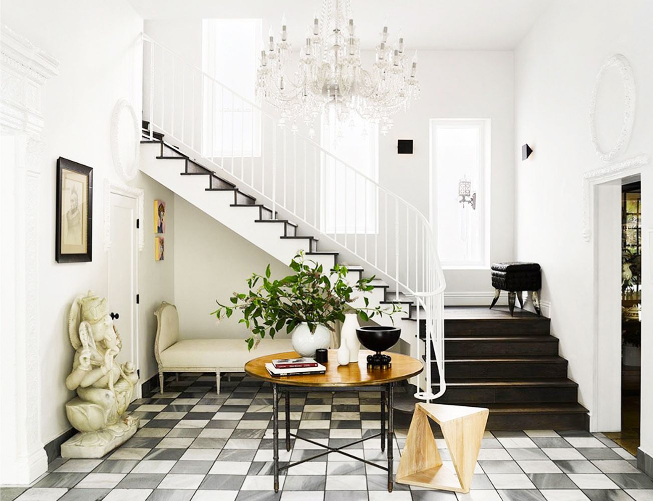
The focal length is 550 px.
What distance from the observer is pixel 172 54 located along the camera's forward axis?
22.0 ft

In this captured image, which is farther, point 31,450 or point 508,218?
point 508,218

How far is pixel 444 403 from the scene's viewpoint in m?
4.93

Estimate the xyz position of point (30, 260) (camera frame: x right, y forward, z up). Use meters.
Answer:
(-1.99, 3.69, -0.07)

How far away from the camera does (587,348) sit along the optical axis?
15.6 feet

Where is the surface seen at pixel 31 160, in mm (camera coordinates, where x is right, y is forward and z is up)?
(-1984, 3684, 608)

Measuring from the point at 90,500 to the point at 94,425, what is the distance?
2.87ft

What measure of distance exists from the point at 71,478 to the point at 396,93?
11.6 ft

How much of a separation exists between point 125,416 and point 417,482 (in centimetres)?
277

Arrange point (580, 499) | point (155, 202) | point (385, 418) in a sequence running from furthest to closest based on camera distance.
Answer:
point (155, 202) > point (385, 418) > point (580, 499)

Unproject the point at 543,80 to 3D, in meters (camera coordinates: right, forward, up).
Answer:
(2.32, 5.86, 1.81)

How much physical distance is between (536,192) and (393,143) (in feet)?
6.22

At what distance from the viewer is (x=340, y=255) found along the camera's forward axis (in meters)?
6.96

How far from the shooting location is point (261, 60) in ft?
13.7

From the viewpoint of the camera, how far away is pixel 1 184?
3.58 m

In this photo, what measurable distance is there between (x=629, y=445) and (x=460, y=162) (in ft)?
13.2

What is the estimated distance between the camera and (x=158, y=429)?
4.77m

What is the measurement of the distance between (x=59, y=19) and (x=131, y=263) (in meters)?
2.41

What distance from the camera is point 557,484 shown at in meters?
3.62

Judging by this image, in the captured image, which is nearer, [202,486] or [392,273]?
[202,486]

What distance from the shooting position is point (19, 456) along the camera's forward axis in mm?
3621

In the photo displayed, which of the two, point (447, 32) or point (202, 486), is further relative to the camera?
point (447, 32)

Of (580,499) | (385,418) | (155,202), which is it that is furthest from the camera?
(155,202)
